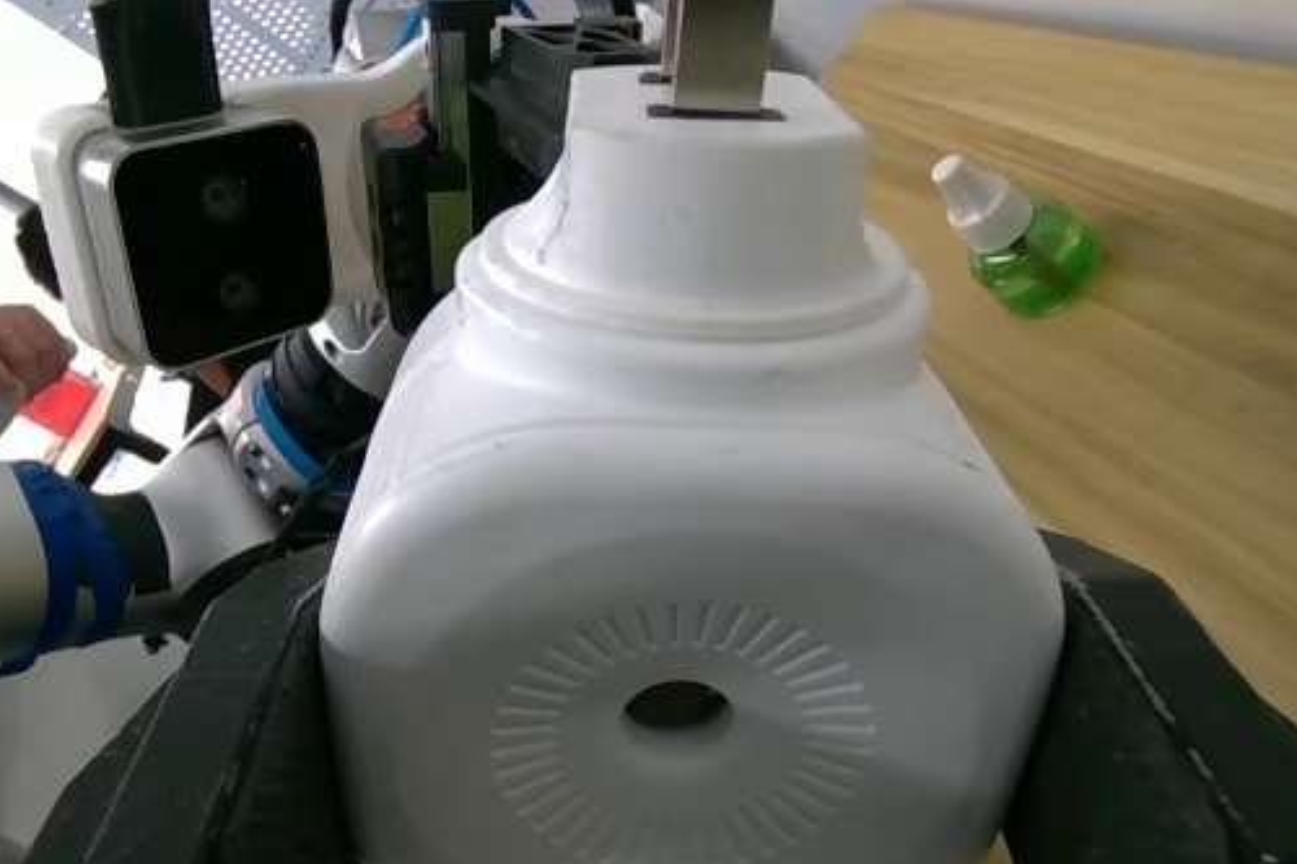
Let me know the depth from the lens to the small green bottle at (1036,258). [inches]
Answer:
approx. 16.3 in
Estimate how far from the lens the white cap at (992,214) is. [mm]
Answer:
approx. 409 mm
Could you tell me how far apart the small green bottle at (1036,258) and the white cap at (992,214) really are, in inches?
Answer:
approx. 1.1 in
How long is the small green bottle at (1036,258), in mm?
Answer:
approx. 80 mm
